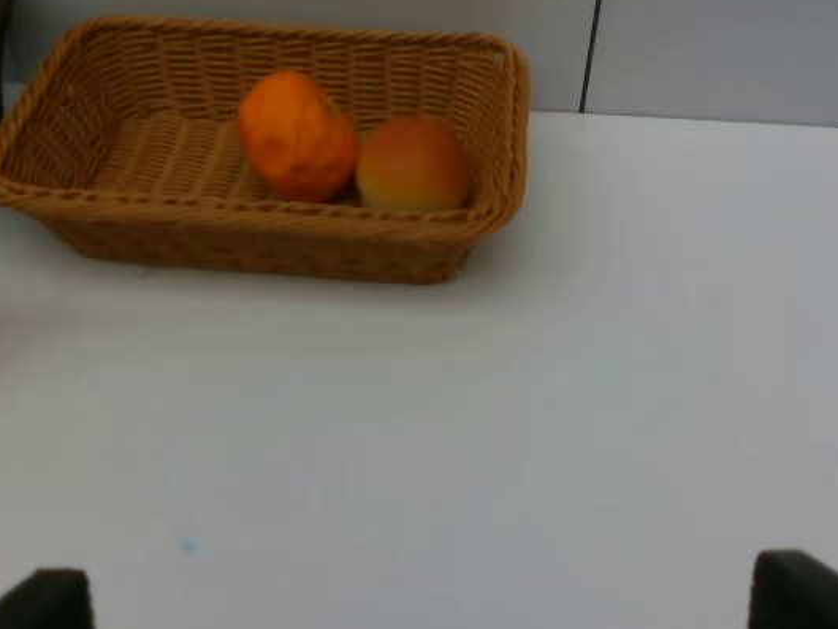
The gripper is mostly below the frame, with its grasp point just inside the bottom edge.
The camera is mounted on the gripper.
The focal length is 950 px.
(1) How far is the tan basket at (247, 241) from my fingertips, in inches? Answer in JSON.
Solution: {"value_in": 16.3}
